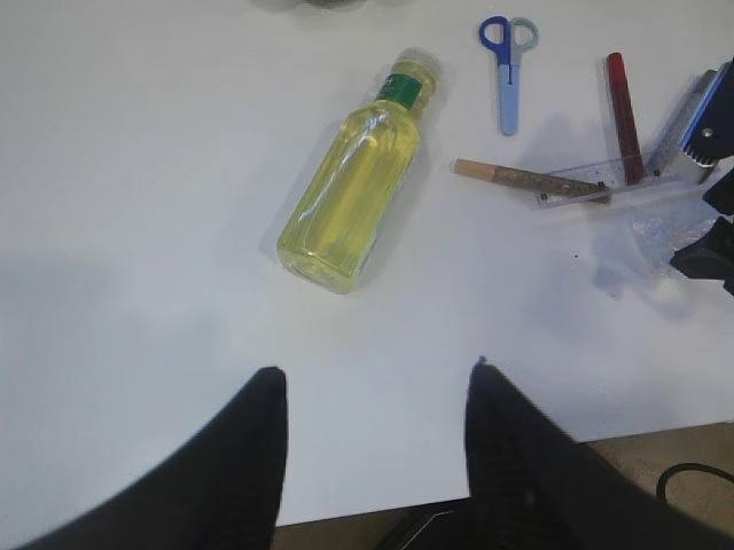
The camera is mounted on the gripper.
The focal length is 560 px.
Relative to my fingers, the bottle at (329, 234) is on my left.
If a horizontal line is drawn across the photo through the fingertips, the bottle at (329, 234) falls above it.
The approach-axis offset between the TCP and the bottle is 10.5 inches.
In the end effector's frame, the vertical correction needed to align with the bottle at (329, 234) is 2.0 inches down.
